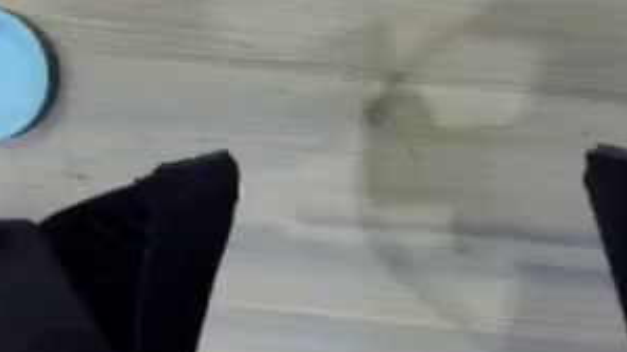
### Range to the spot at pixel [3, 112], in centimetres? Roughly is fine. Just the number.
48

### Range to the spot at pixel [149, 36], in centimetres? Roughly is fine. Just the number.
46

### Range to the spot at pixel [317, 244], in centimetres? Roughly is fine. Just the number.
47

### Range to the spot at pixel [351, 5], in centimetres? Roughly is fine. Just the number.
44

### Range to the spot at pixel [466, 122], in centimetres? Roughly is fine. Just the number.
45

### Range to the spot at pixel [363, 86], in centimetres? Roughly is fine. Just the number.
45

